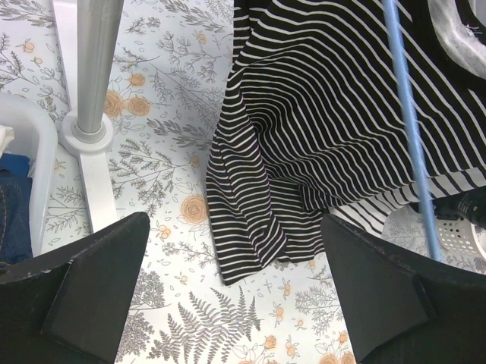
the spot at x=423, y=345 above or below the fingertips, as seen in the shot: below
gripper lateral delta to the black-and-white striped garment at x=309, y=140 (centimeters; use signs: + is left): -8.3
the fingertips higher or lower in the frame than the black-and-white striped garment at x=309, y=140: lower
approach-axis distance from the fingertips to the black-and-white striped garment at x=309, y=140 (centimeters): 17.5
